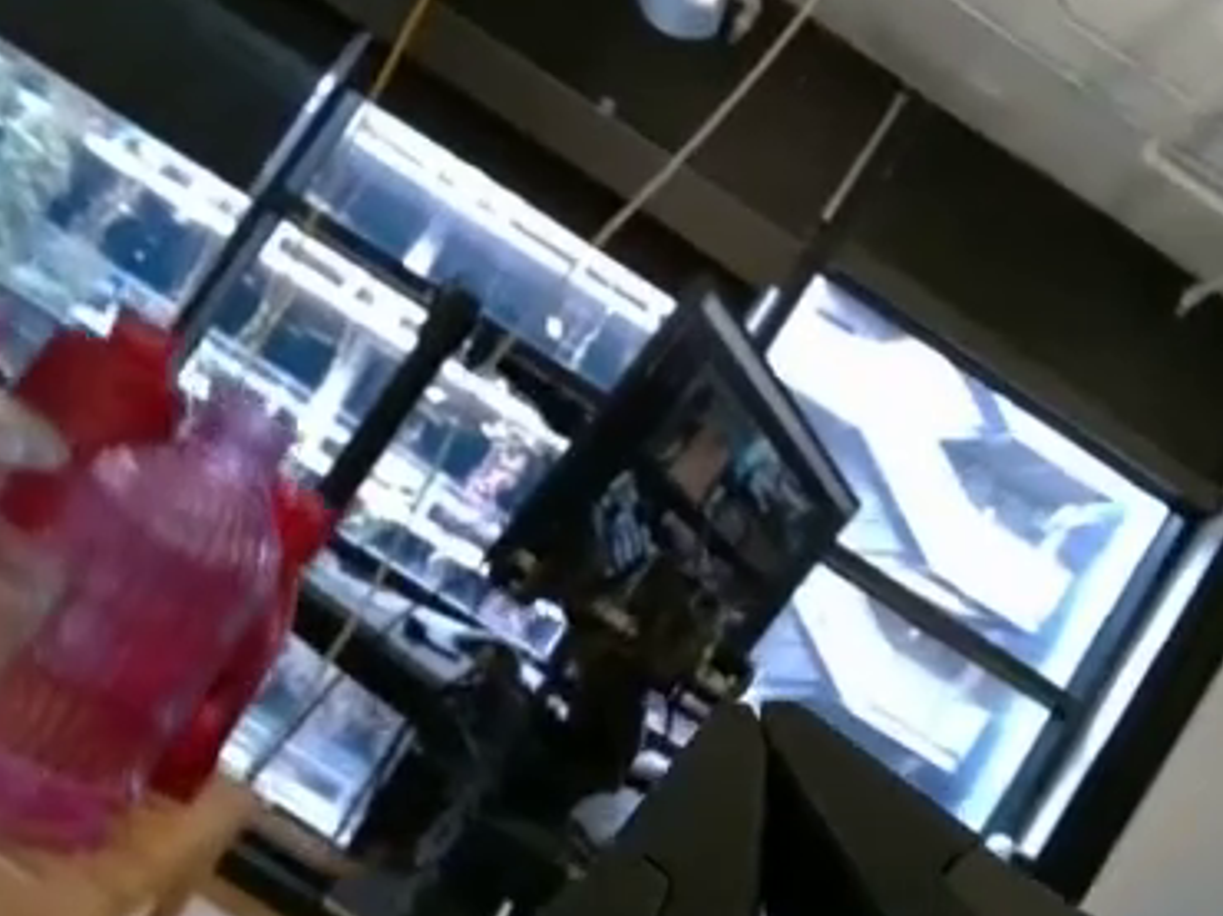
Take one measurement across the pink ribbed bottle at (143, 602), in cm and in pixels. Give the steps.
True size ≈ 14.1 cm
Edges: (16, 841), (253, 398)
Size in the image = √((253 − 16)² + (841 − 398)²) = 502 px
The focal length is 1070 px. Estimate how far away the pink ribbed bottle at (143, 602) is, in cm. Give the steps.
Depth = focal length × true size ÷ size in the image = 1070 × 14.1 ÷ 502 = 30.1 cm
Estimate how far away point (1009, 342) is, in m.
3.67
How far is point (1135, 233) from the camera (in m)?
3.72
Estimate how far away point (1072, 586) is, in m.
3.82
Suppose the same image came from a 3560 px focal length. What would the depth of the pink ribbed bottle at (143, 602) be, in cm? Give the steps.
Depth = focal length × true size ÷ size in the image = 3560 × 14.1 ÷ 502 = 100.0 cm
